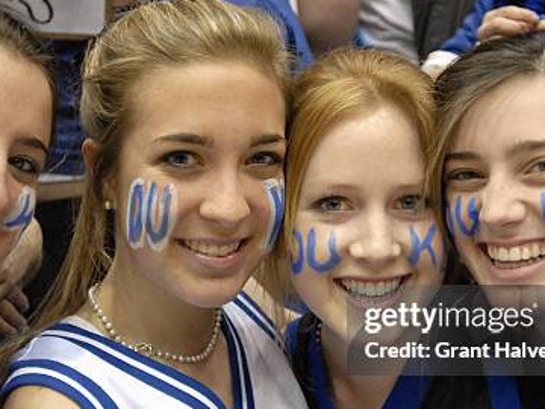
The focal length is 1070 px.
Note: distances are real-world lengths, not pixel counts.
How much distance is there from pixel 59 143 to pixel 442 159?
1046 mm

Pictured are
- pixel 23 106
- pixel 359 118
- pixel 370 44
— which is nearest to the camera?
pixel 23 106

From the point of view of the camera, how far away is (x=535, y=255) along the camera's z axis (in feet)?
6.16

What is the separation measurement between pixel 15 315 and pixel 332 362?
25.3 inches

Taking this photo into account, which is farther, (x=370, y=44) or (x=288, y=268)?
(x=370, y=44)

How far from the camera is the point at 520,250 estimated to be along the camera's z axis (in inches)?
73.8

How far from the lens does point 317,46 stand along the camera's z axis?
3.41m

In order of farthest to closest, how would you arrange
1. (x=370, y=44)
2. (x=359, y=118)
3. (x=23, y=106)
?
(x=370, y=44)
(x=359, y=118)
(x=23, y=106)

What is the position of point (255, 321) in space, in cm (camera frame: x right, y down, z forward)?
(-4, 24, 215)

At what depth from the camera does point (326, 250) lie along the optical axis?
1919 mm

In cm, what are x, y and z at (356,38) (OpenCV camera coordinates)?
(28, -56, 363)

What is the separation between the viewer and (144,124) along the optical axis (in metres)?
1.83

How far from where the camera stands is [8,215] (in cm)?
164

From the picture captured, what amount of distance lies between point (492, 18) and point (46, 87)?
0.96 metres

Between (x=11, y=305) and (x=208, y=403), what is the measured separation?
21.4 inches

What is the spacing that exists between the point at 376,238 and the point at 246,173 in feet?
0.86

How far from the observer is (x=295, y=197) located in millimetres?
1948

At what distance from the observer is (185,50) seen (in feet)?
6.05

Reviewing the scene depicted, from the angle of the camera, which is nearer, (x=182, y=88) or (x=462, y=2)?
(x=182, y=88)

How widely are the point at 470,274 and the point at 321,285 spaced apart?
12.9 inches

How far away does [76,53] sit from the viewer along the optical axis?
2698 mm

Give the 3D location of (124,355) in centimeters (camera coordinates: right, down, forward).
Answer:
(-25, 26, 182)

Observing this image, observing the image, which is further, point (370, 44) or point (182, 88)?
point (370, 44)
